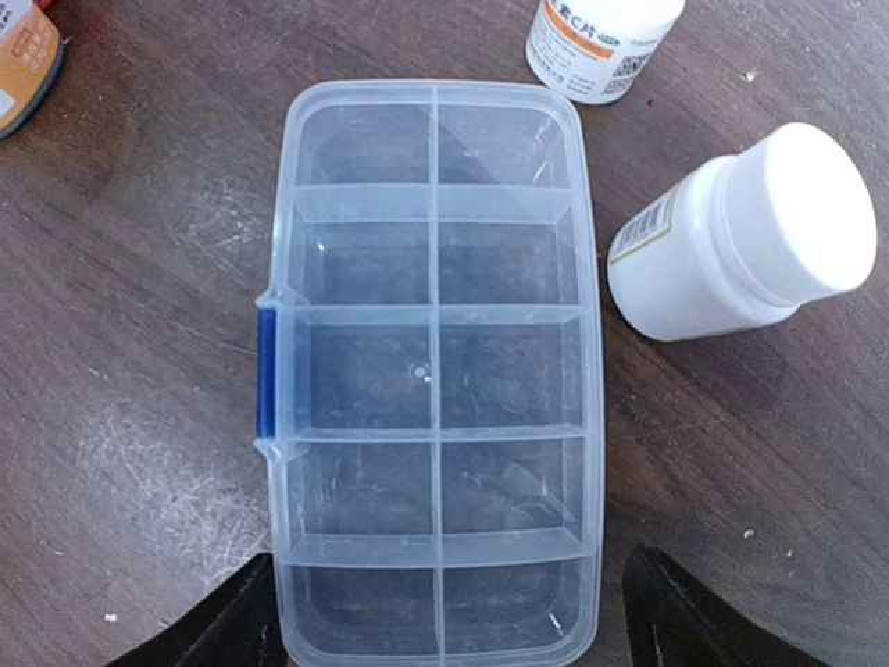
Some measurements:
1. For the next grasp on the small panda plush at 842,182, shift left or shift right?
No small panda plush in view.
